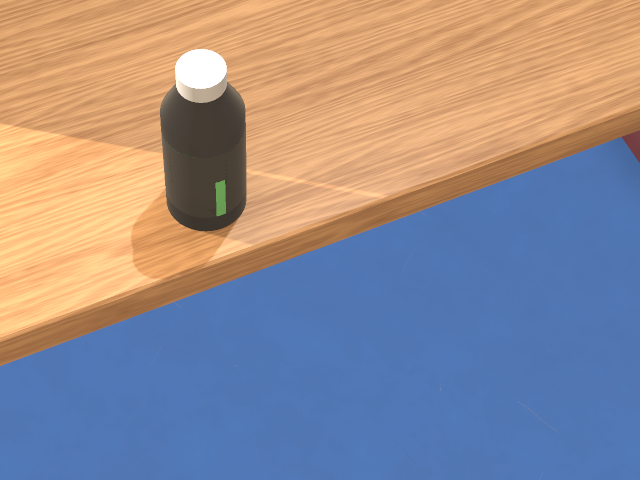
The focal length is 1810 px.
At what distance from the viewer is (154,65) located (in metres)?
1.221

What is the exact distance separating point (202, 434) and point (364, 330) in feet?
0.686

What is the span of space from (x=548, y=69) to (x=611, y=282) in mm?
761

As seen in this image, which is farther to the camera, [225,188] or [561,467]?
[561,467]

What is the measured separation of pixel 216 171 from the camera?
43.11 inches

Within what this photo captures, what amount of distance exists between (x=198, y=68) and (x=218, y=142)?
1.87 inches

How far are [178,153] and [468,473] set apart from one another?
0.822m

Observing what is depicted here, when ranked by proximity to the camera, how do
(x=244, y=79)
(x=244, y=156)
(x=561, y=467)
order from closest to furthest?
1. (x=244, y=156)
2. (x=244, y=79)
3. (x=561, y=467)

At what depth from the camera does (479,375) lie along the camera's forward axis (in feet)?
6.181

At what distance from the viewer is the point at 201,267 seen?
113.1 centimetres

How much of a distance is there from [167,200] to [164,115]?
0.085 meters

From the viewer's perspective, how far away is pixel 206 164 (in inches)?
42.80

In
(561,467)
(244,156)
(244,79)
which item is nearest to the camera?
(244,156)

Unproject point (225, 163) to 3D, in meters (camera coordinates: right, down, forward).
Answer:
(-0.057, -0.046, 1.093)

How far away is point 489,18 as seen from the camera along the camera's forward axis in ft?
4.110

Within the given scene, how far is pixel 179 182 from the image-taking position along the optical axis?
111.0 cm

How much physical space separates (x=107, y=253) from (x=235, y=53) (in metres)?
0.182

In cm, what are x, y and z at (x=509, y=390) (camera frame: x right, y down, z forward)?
(19.7, 15.6, 187.5)

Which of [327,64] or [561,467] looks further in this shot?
[561,467]

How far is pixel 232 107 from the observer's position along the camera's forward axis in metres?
1.072

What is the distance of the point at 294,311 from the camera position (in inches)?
75.69

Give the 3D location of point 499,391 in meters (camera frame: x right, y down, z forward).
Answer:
(0.186, 0.157, 1.874)

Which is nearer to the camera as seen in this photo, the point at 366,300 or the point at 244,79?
the point at 244,79
